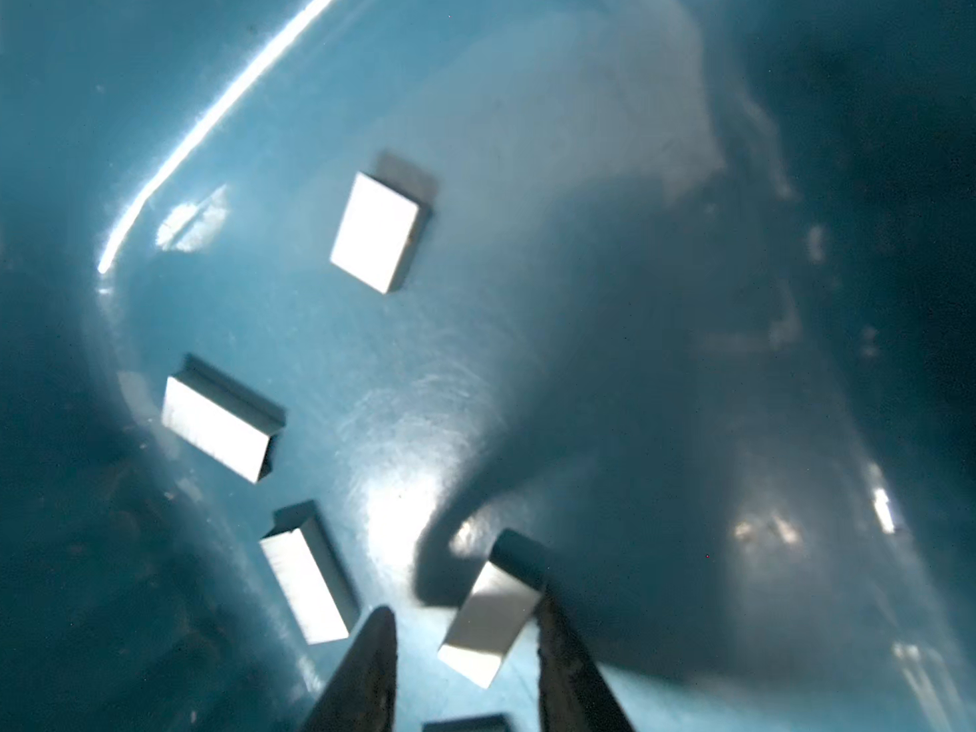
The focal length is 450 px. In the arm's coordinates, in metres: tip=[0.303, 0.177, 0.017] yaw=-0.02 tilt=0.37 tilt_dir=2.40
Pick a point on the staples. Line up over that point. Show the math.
Staples: pixel (486, 625)
Going straight down, the gripper lands at: (463, 629)
Offset right in the picture ≈ 0.005 m
Offset up in the picture ≈ 0.002 m
Picture right, in the arm's axes = (cos(yaw), sin(yaw)) = (cos(-0.02), sin(-0.02)) = (1.000, -0.020)
Picture up, in the arm's axes = (-sin(yaw), cos(yaw)) = (0.020, 1.000)
Move = offset right × picture right + offset up × picture up = 0.005 × (1.000, -0.020) + 0.002 × (0.020, 1.000) = (0.005, 0.002) m
New position = tip + move = (0.303, 0.177) + (0.005, 0.002) = (0.308, 0.179) m
Distance to move = √(0.005² + 0.002²) = 0.005 m
Lined up to begin with (within 0.02 m)? 0.005 < 0.02, so yes
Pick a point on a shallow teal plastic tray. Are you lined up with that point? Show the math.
Shallow teal plastic tray: pixel (543, 375)
Going straight down, the gripper lands at: (463, 629)
Offset right in the picture ≈ 0.015 m
Offset up in the picture ≈ 0.052 m
Picture right, in the arm's axes = (cos(yaw), sin(yaw)) = (cos(-0.02), sin(-0.02)) = (1.000, -0.020)
Picture up, in the arm's axes = (-sin(yaw), cos(yaw)) = (0.020, 1.000)
Move = offset right × picture right + offset up × picture up = 0.015 × (1.000, -0.020) + 0.052 × (0.020, 1.000) = (0.016, 0.052) m
New position = tip + move = (0.303, 0.177) + (0.016, 0.052) = (0.319, 0.229) m
Distance to move = √(0.016² + 0.052²) = 0.054 m
Lined up (within 0.02 m)? 0.054 ≥ 0.02, so no
